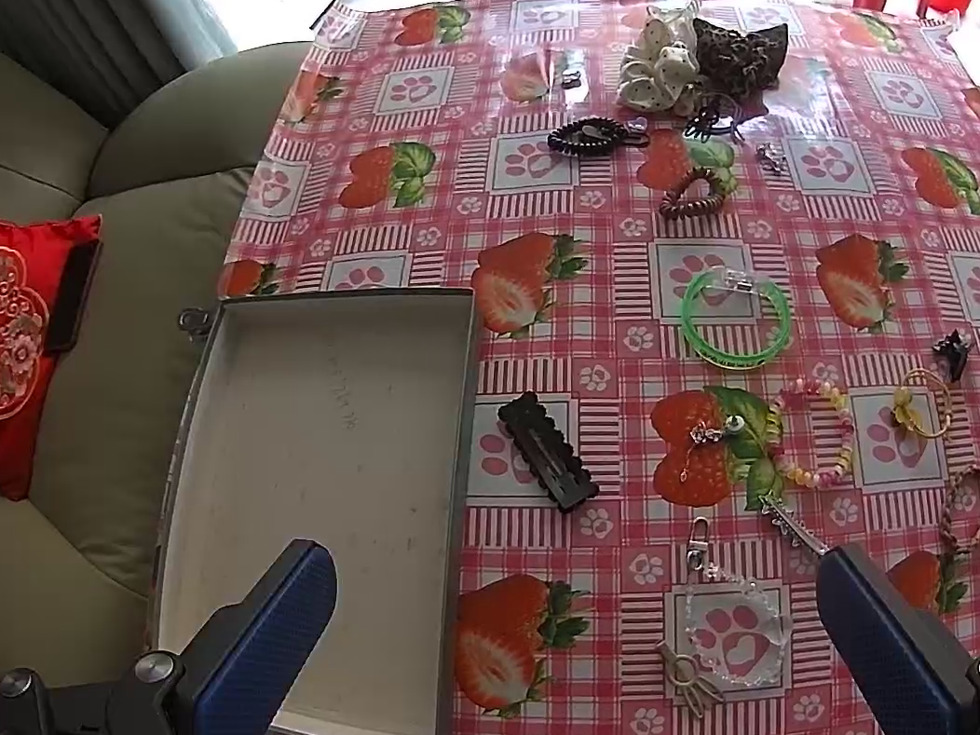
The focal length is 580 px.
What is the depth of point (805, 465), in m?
0.344
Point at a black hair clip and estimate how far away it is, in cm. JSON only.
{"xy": [548, 452], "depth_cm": 35.3}
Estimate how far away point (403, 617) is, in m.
0.319
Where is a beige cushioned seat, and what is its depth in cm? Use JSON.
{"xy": [92, 552], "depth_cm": 44.2}
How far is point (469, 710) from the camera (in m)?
0.299
